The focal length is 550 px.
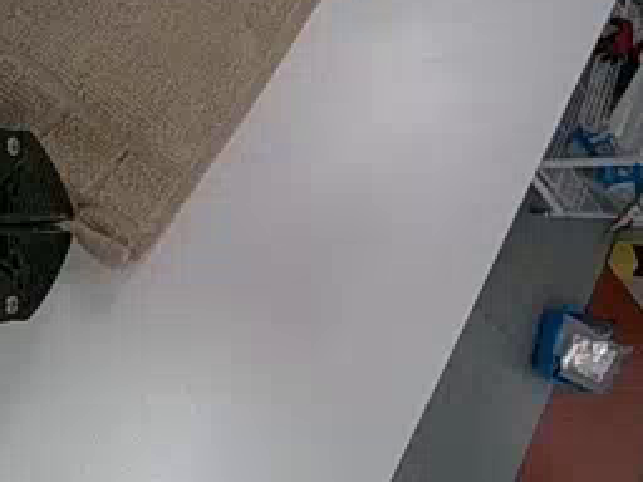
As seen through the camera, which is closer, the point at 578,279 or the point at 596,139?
the point at 596,139

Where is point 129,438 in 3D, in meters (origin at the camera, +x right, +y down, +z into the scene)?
(-0.080, 0.082, 0.220)

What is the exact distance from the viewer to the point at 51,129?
190 millimetres

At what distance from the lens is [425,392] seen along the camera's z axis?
328 mm

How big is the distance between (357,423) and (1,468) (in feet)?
0.572

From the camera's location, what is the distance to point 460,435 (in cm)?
168.4

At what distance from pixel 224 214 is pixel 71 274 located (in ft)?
0.231

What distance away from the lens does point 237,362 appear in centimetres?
24.9

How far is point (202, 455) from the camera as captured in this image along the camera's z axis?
24.2cm

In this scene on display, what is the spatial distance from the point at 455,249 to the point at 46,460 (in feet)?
0.791

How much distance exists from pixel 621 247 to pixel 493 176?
199.0cm

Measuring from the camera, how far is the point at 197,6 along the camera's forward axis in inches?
8.72

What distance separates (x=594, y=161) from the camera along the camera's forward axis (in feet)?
4.671

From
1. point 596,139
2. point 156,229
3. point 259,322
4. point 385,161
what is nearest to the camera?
point 156,229

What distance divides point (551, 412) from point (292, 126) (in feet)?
6.512

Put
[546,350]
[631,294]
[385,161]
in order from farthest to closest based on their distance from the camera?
[631,294] → [546,350] → [385,161]

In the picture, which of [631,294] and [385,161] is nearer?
[385,161]

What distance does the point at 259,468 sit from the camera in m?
0.261

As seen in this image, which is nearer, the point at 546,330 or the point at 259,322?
the point at 259,322

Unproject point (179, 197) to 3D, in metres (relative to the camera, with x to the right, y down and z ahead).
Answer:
(-0.060, -0.018, 0.223)

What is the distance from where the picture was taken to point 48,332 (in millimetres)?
197

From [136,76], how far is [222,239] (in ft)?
0.257

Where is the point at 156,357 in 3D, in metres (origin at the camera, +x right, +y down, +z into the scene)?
(-0.070, 0.049, 0.225)
